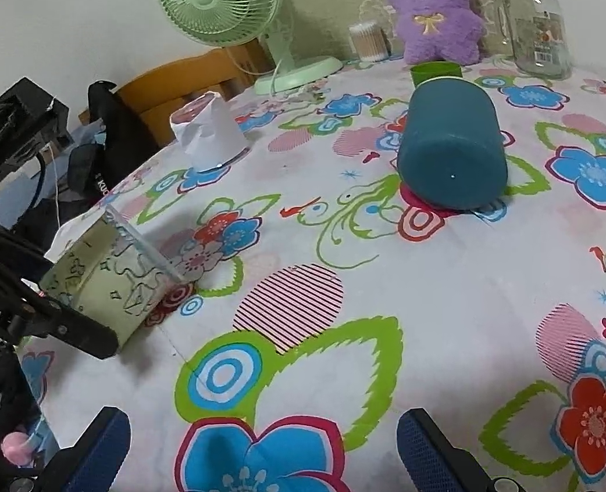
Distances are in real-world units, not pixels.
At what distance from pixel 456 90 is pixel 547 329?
0.525 ft

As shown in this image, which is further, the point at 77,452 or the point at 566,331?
the point at 566,331

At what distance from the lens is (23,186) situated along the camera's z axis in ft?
3.594

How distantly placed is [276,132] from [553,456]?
15.57 inches

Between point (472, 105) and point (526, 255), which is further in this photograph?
point (472, 105)

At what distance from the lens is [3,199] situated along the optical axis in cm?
102.3

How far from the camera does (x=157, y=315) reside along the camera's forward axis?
21.4 centimetres

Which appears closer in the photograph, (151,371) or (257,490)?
(257,490)

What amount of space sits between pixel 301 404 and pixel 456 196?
140 mm

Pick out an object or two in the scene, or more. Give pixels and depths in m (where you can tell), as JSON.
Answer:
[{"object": "glass jar", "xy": [535, 27]}, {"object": "purple plush", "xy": [430, 4]}, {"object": "white paper cup", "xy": [206, 132], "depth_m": 0.347}, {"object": "dark teal cup", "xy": [455, 151], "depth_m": 0.174}, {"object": "small green cup", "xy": [436, 73]}]

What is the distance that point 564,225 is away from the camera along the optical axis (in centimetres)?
16.5

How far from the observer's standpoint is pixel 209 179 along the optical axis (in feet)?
1.198

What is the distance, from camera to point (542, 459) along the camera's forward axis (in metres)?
0.087

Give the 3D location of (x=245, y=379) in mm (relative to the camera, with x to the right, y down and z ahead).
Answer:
(-26, 61, 155)

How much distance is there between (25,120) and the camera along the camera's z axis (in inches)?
4.92

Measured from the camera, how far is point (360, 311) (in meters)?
0.166

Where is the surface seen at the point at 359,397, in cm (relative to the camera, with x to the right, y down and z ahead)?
(2.3, 5.9, 13.2)

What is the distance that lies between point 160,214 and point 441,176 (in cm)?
26.7
